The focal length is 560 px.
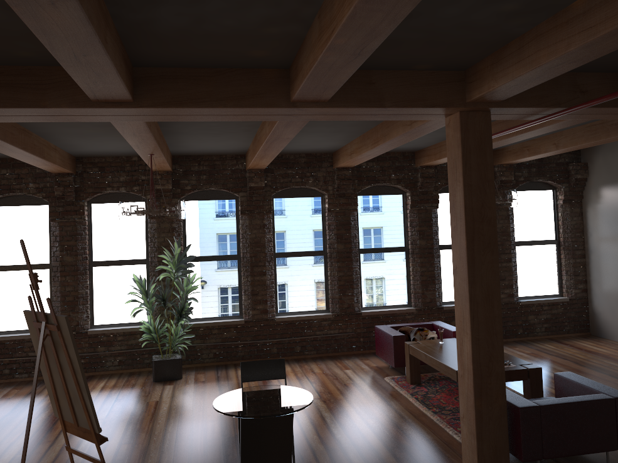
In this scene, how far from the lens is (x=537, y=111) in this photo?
483cm

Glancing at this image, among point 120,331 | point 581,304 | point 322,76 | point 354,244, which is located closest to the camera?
point 322,76

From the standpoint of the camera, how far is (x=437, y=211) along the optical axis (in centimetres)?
993

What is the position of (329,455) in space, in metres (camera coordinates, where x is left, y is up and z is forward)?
(-0.19, -2.10, 5.31)

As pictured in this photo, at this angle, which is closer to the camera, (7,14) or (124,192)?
(7,14)

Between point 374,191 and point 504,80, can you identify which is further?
point 374,191

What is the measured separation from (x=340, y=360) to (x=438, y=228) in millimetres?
2908

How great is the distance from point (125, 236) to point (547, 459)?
670 centimetres

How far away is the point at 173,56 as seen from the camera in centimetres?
387

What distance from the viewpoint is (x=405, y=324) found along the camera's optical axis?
8617mm

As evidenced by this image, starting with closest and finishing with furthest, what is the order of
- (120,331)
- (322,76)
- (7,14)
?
(7,14), (322,76), (120,331)

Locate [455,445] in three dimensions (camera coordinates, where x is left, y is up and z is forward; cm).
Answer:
(-140, -205, 545)

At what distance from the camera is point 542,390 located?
6037 mm

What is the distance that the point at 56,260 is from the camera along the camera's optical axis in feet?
28.3

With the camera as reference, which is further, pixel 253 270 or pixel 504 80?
pixel 253 270

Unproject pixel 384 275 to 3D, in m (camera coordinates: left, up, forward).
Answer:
(-1.31, -0.76, 9.73)

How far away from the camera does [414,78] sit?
448 cm

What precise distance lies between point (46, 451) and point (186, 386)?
237 centimetres

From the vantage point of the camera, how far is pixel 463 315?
481 centimetres

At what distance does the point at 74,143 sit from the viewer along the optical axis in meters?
7.31

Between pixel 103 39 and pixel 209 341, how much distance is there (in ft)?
22.2

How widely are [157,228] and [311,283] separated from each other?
271 cm

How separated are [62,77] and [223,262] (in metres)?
5.50
